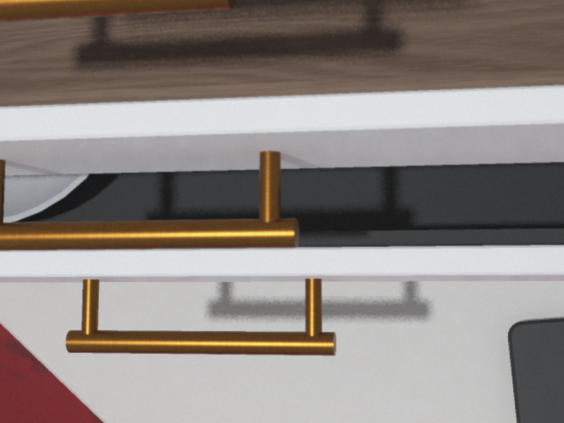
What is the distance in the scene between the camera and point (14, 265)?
17.16 inches

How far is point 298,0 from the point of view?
40.2 cm

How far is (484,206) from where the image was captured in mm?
477

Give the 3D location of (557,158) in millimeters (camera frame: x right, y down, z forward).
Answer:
(105, -20, 366)

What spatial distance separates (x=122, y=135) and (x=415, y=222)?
201mm

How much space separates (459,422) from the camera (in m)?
0.583

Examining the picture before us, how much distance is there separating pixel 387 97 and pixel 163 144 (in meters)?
0.084

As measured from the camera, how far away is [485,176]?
18.84 inches

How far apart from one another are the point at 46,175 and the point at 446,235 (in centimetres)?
22.0

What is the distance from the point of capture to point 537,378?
56.6cm

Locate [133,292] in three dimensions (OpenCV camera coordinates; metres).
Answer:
(-0.097, 0.053, 0.632)

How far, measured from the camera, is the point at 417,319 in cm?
59.5

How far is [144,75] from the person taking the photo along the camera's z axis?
1.351ft

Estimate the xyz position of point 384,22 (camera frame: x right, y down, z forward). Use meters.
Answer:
(0.042, -0.078, 0.394)

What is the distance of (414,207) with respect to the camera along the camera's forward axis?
484mm
